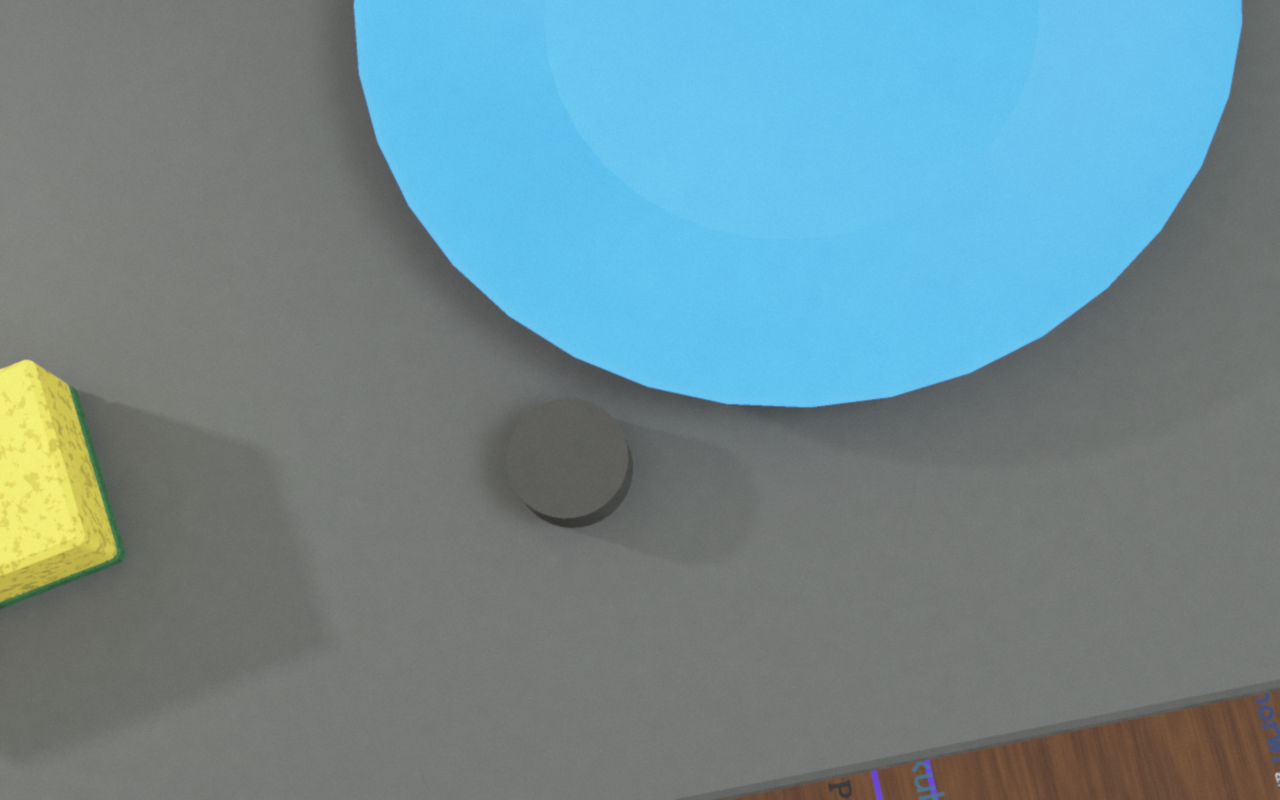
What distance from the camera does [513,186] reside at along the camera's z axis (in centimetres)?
52.1

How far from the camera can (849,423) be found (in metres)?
0.508

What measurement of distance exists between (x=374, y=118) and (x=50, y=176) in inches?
4.30

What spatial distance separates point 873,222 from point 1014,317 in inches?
2.09

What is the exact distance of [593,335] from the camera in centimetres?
50.1

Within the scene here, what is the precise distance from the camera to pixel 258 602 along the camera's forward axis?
51.0 centimetres

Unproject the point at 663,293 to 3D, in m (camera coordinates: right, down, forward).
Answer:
(0.007, -0.031, 0.510)

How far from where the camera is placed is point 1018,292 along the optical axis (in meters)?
0.495

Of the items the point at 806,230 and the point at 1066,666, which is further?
the point at 806,230

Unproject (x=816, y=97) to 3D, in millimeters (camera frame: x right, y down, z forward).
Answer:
(53, -91, 529)

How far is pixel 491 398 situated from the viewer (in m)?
0.519

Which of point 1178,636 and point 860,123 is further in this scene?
point 860,123

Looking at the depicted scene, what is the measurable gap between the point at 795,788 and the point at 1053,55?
2.321 feet

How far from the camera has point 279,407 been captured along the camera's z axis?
1.719 ft

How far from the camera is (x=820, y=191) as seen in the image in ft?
1.712

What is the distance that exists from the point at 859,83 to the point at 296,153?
17.3cm

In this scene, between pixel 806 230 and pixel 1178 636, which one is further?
pixel 806 230

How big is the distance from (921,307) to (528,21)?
0.151m

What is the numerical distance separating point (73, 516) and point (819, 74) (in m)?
0.251

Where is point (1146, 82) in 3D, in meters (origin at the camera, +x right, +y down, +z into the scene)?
(0.146, -0.092, 0.510)

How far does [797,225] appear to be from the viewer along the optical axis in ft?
1.706
